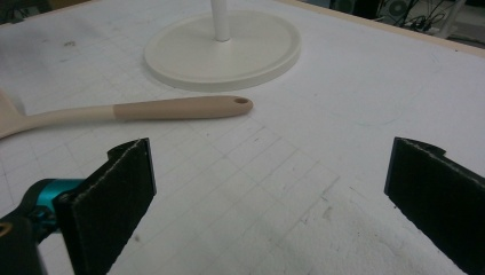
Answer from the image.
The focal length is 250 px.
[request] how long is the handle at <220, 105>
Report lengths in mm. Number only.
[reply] 129
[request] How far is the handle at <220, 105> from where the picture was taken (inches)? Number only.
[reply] 9.0
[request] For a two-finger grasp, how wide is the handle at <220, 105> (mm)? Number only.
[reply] 18
